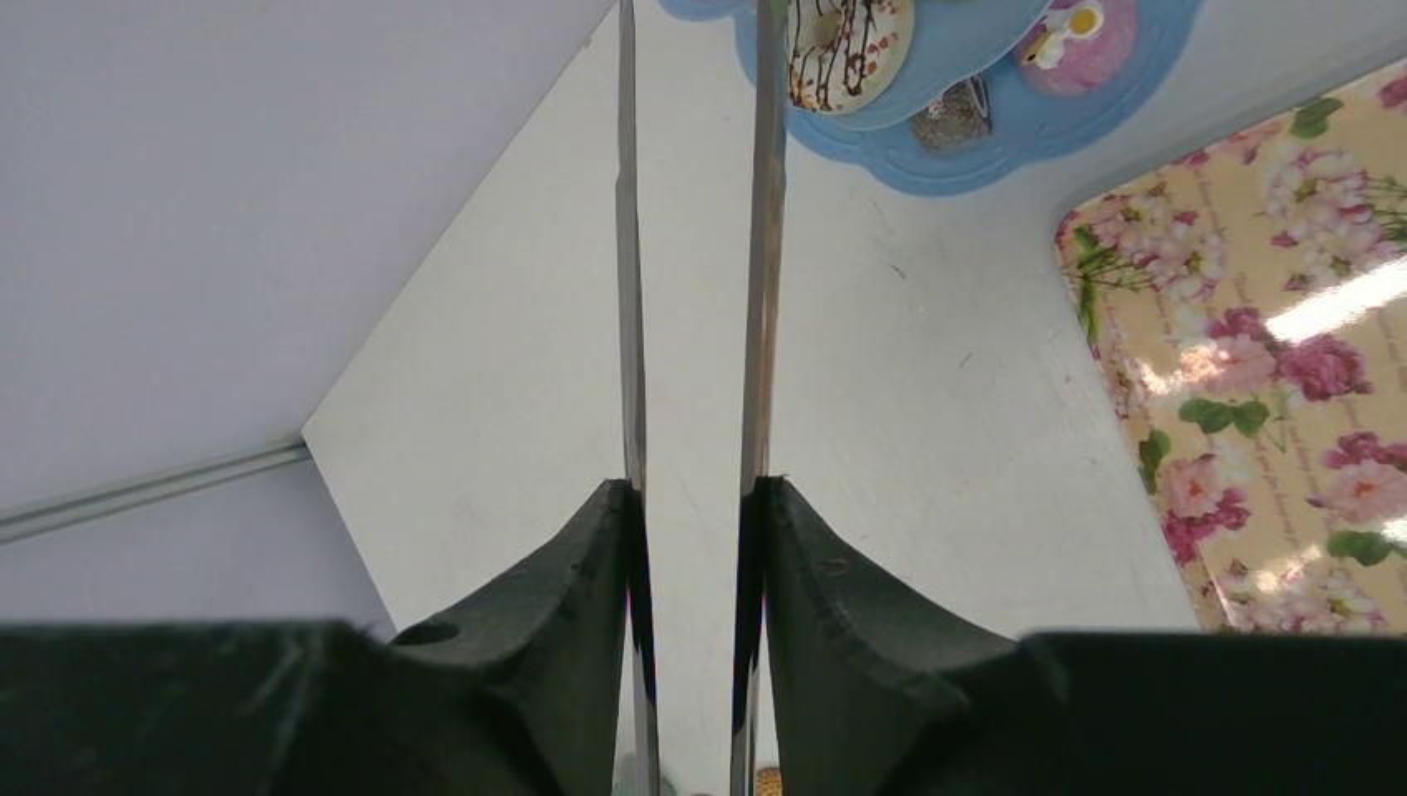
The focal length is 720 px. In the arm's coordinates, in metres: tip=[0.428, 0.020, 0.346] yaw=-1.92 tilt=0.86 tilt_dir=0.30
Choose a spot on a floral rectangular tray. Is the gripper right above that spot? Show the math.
Floral rectangular tray: pixel (1233, 264)
Spot straight below the gripper: (1031, 327)
Offset right in the picture ~ 0.091 m
Offset up in the picture ~ 0.037 m
Picture right, in the arm's axes = (cos(yaw), sin(yaw)) = (cos(-1.92), sin(-1.92)) = (-0.342, -0.940)
Picture up, in the arm's axes = (-sin(yaw), cos(yaw)) = (0.940, -0.342)
Move = offset right * picture right + offset up * picture up = 0.091 * (-0.342, -0.940) + 0.037 * (0.940, -0.342) = (0.004, -0.098) m
Goal = tip + move = (0.428, 0.020) + (0.004, -0.098) = (0.432, -0.078) m
Distance to move = sqrt(0.004**2 + (-0.098)**2) = 0.098 m
Lined up (within 0.02 m)? 0.098 >= 0.02, so no
